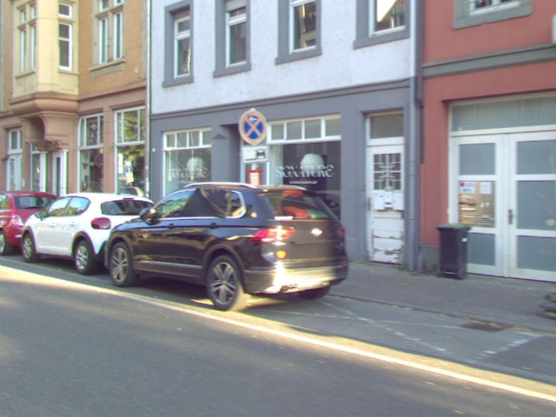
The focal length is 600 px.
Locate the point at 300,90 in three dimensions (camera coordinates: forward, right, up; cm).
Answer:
(1312, 52, 253)

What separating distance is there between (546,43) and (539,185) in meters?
2.24

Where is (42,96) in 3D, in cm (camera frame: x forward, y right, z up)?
(2021, -770, 360)

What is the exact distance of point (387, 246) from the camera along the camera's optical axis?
38.5 ft

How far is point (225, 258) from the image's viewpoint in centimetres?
779

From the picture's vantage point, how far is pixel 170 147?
1748 cm

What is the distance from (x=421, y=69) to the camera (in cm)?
1069

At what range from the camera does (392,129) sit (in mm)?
12693

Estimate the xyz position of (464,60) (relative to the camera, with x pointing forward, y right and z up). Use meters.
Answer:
(10.09, 3.25, 2.50)

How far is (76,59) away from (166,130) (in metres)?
6.09

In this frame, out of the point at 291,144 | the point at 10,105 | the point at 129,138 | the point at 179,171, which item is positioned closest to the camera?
the point at 291,144

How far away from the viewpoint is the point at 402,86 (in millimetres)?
11127

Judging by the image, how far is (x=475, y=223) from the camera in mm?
10529

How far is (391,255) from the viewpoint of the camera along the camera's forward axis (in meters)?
11.7

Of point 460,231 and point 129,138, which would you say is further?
point 129,138

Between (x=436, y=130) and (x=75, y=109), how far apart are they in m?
14.3

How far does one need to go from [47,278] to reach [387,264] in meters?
6.22

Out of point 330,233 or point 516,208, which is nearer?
point 330,233

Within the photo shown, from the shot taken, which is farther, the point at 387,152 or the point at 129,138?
the point at 129,138

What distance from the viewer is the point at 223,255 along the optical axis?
8.18m

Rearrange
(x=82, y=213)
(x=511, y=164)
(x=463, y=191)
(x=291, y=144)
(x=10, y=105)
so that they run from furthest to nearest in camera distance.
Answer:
(x=10, y=105), (x=291, y=144), (x=82, y=213), (x=463, y=191), (x=511, y=164)

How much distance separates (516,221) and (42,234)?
9.12 metres

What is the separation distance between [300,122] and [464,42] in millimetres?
4227
